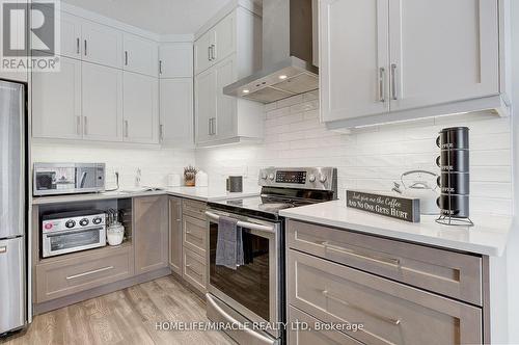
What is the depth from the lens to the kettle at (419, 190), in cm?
123.9
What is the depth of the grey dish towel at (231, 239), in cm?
165.8
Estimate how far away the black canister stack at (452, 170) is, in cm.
100.3
